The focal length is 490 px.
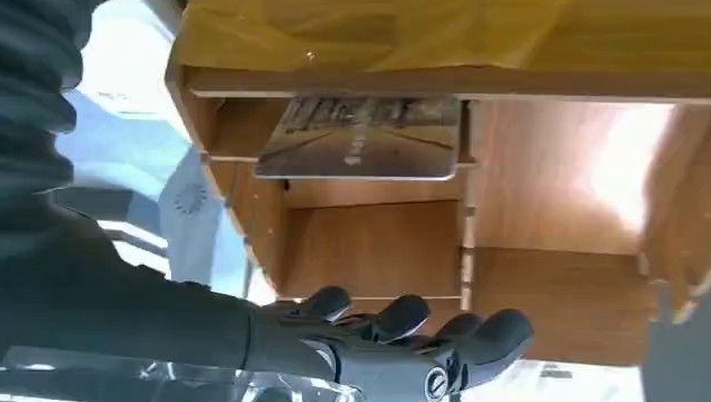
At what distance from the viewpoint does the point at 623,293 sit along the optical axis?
0.248 meters

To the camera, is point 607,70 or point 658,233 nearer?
point 607,70

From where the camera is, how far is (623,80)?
5.38 inches

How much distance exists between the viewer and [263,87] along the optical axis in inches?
6.34

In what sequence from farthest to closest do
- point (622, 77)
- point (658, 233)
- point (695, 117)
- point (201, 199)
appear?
point (201, 199)
point (658, 233)
point (695, 117)
point (622, 77)

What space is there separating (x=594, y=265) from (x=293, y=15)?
0.202 metres

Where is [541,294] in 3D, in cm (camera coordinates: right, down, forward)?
(10.2, 5.1, 25.7)

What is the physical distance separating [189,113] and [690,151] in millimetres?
204

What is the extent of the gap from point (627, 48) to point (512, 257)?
0.149 meters

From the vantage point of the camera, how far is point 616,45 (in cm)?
14.1

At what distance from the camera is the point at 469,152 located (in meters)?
0.165

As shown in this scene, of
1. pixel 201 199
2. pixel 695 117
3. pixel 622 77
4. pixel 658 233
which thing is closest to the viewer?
pixel 622 77

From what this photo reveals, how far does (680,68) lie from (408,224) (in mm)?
145

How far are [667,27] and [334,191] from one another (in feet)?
0.551

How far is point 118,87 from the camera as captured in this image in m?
0.253

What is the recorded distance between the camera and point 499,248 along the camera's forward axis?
27.0 centimetres

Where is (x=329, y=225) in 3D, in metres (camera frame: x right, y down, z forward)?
(-0.013, 0.013, 0.266)

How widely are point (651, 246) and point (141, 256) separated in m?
3.196

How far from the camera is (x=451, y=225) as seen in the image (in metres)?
0.245

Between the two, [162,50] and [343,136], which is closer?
[343,136]

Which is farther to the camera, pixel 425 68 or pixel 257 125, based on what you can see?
pixel 257 125

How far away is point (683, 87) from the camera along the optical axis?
132 mm

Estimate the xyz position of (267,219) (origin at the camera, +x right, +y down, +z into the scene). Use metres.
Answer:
(-0.043, 0.009, 0.247)
